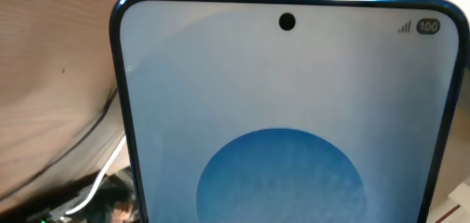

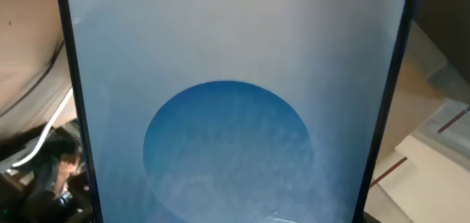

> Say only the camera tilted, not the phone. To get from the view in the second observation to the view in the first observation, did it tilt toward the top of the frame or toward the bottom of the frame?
toward the top of the frame
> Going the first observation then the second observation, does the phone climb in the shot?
yes
